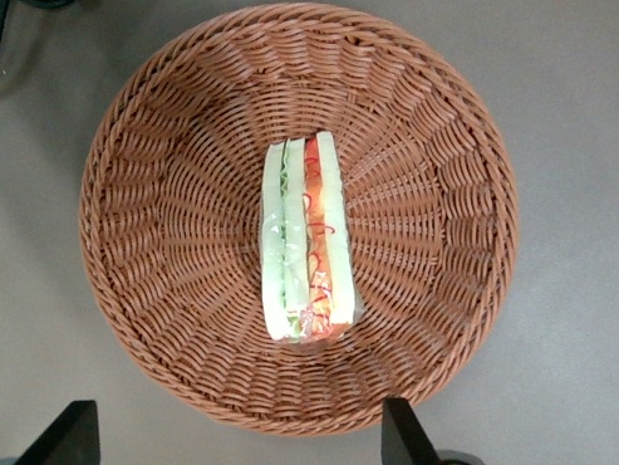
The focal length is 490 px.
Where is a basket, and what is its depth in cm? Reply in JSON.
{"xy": [256, 77], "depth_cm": 34.2}
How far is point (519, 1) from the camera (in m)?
0.330
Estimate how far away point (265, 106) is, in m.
0.346
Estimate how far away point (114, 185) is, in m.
0.335
